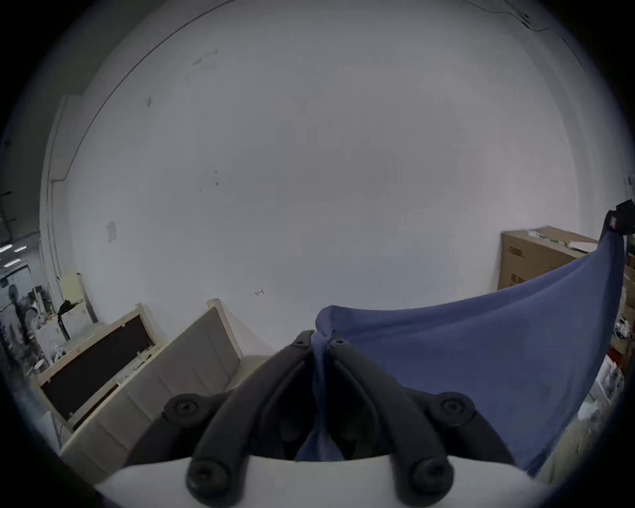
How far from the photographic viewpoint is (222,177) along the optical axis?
28.97 inches

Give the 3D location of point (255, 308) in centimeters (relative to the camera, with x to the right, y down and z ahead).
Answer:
(-30.9, 26.4, 87.9)

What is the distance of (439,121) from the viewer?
21.93 inches

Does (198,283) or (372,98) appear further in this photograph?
(198,283)

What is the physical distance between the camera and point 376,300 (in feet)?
2.608

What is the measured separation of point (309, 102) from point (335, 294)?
83.9 centimetres

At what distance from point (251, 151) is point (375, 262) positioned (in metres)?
0.703

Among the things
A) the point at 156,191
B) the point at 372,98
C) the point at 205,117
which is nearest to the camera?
the point at 372,98

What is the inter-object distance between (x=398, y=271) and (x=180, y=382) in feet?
3.309

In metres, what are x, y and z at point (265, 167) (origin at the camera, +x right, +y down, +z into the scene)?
(-0.217, -0.364, 0.706)

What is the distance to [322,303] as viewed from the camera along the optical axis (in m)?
0.828

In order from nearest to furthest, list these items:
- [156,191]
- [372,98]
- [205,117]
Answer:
[372,98] → [205,117] → [156,191]

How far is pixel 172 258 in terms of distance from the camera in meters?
0.881

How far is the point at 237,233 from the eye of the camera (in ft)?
2.606

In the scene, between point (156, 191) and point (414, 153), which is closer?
point (414, 153)

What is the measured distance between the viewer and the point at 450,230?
67.8 cm

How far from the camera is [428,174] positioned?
634mm

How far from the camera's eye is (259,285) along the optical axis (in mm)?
845

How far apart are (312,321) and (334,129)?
85.1 centimetres

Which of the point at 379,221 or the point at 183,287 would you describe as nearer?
the point at 379,221

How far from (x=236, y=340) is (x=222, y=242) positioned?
0.574 metres

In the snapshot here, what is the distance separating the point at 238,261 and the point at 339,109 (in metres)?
0.798

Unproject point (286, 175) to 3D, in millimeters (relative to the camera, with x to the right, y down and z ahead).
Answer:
(-125, -319, 706)
